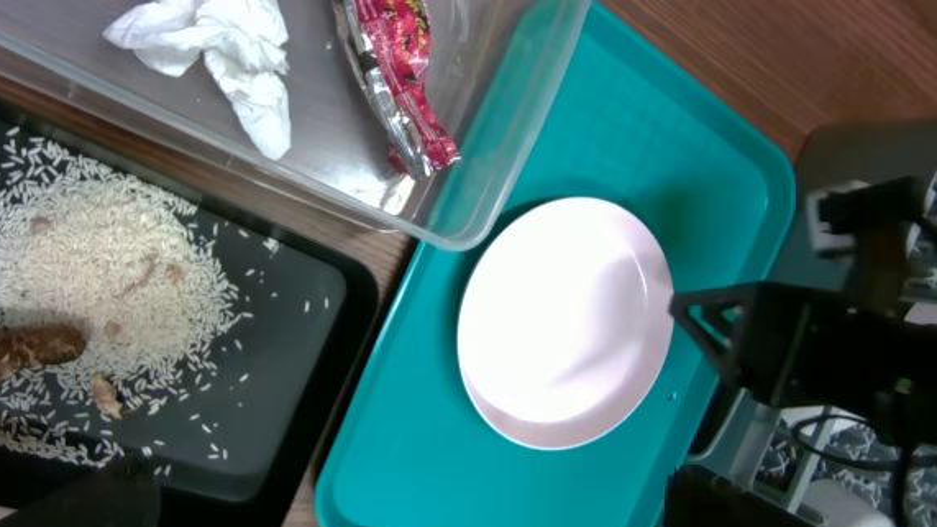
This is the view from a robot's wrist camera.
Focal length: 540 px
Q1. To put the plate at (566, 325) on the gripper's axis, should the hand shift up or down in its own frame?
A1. Down

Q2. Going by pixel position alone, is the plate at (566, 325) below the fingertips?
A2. No

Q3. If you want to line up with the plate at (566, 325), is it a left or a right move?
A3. Right

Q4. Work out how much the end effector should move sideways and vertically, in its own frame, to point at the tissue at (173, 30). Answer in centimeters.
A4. Left by 11.5 centimeters / up by 7.5 centimeters

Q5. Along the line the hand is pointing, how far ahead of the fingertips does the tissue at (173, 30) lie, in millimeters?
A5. 212 millimeters

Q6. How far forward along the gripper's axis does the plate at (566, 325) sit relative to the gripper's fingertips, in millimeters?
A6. 282 millimeters

